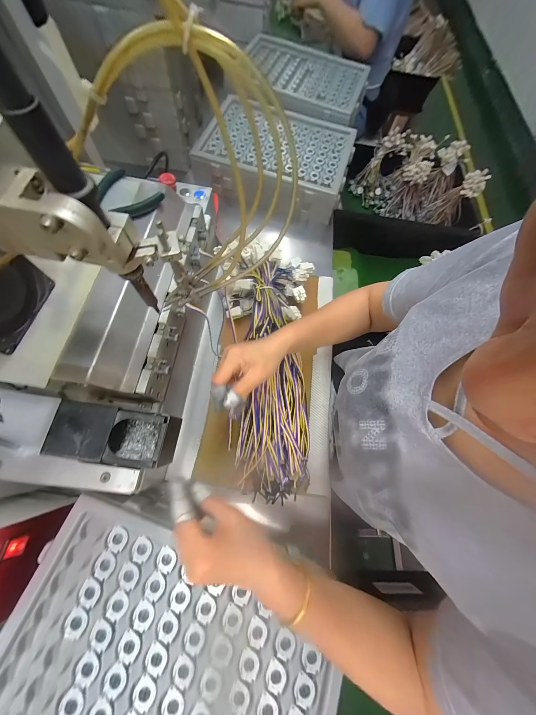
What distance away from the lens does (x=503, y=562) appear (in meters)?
0.158

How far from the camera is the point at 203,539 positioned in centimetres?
21.8

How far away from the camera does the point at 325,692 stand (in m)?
0.287

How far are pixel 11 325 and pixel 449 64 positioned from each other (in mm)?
2533

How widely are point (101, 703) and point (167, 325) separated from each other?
1.437ft

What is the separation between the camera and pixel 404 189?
99.9cm

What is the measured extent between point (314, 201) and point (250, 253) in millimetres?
336

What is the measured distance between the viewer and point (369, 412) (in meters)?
0.259

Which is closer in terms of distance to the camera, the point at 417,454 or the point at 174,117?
the point at 417,454

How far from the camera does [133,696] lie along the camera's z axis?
274mm

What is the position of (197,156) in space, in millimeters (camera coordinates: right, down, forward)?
(-185, -522, 619)

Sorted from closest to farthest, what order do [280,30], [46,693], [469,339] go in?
[469,339] → [46,693] → [280,30]

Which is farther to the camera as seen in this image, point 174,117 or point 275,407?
point 174,117

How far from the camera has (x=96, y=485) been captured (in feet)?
0.920

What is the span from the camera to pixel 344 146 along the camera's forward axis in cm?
69.7

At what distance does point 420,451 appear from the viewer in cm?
21.3

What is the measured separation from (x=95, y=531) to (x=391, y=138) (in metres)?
1.546

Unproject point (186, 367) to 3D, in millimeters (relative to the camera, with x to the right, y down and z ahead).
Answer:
(-150, 18, 440)

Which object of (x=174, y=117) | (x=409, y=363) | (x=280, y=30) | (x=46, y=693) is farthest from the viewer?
(x=280, y=30)

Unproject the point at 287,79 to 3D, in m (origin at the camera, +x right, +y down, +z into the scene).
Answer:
(0.061, -0.865, 0.741)

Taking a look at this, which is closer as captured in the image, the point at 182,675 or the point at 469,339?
the point at 469,339

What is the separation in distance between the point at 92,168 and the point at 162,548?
1.818 ft

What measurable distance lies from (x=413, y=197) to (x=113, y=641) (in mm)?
1522
